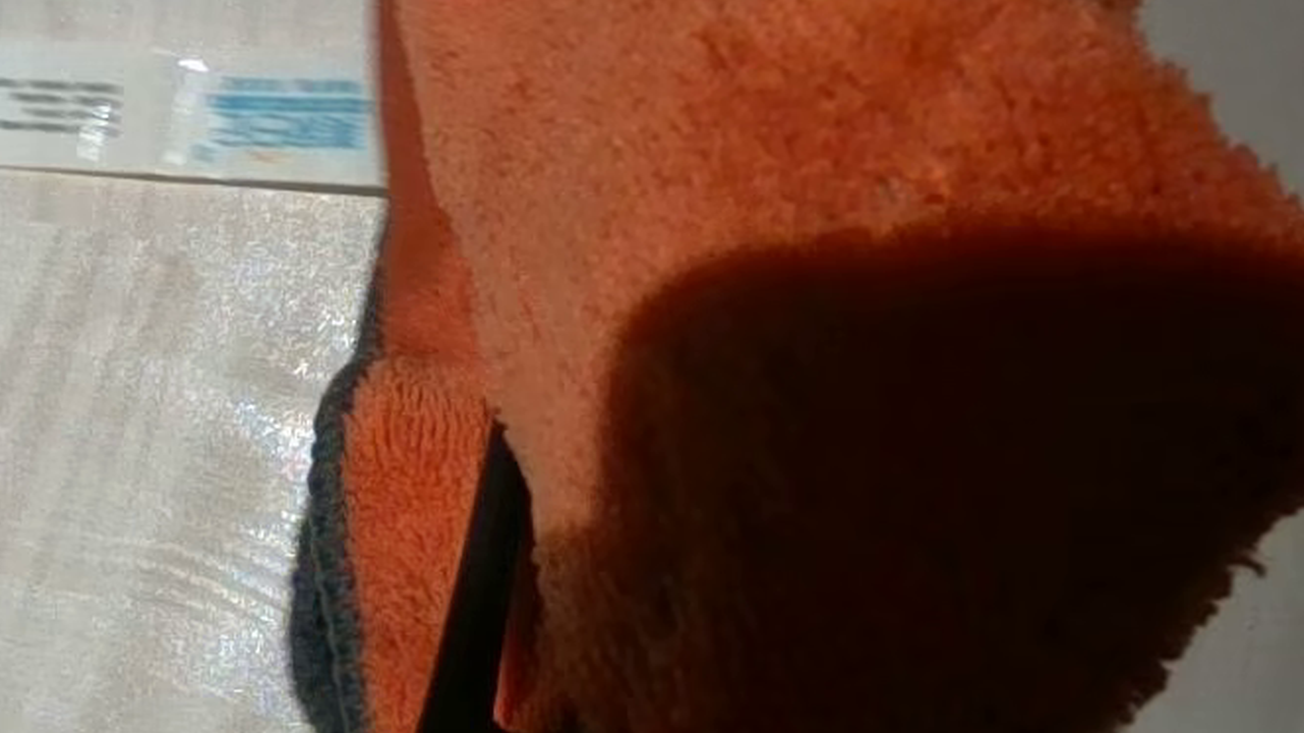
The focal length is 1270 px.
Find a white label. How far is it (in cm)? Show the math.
Position in the image: (120, 112)
Opposite edges: (120, 175), (130, 50)
Size in pixels = √((130 − 120)² + (175 − 50)²) = 125 px
Physical size ≈ 2.1 cm
Depth = focal length × physical size / size in pixels = 1270 × 2.1 / 125 = 21.3 cm
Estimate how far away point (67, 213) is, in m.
0.197
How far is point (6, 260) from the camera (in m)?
0.196
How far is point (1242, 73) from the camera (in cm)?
19.9
